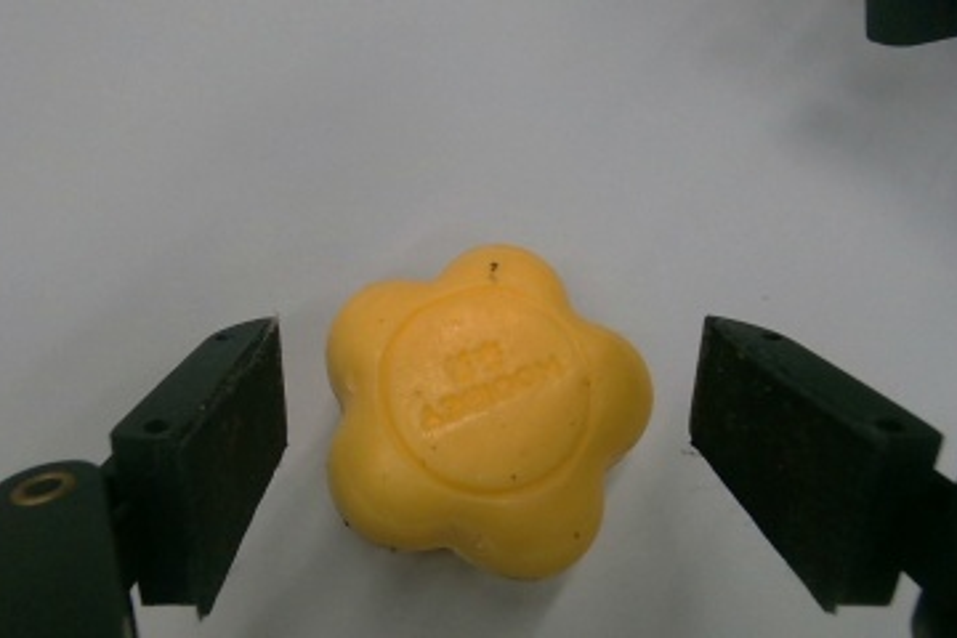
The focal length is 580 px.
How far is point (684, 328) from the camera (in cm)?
14.9
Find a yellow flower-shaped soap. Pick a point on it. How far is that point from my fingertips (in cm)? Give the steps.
Where the fingertips would meet: at (477, 357), depth ≈ 11.4 cm
Yellow flower-shaped soap: at (493, 392), depth ≈ 10.4 cm
Forward = object depth - fingertip depth = 10.4 - 11.4 = -1.0 cm
Right of the fingertips ≈ 0.2 cm
Down from the fingertips ≈ 0.6 cm
Total distance = √(forward² + right² + down²) = √((-1.0)² + 0.2² + 0.6²) = 1.2 cm
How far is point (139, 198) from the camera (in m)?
0.16
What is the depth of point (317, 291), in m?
0.15
